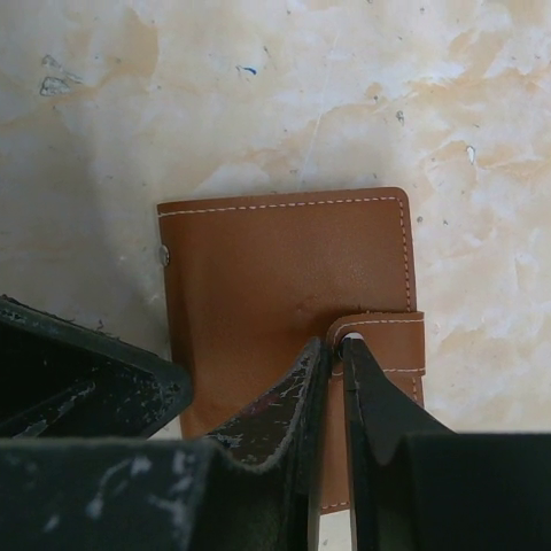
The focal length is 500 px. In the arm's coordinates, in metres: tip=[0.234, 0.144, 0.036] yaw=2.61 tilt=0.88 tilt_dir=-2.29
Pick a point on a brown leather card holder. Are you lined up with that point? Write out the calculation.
Brown leather card holder: at (290, 266)
Where the gripper would land if it went straight down: (321, 336)
Gap right in the picture ≈ -0.013 m
Gap up in the picture ≈ 0.024 m
Picture right, in the arm's axes = (cos(yaw), sin(yaw)) = (cos(2.61), sin(2.61)) = (-0.862, 0.507)
Picture up, in the arm's axes = (-sin(yaw), cos(yaw)) = (-0.507, -0.862)
Move = gap right * picture right + gap up * picture up = -0.013 * (-0.862, 0.507) + 0.024 * (-0.507, -0.862) = (-0.001, -0.027) m
Target = tip + move = (0.234, 0.144) + (-0.001, -0.027) = (0.233, 0.117) m
Length of the move = sqrt((-0.001)^2 + (-0.027)^2) = 0.027 m
Lined up (within 0.02 m)? 0.027 >= 0.02, so no
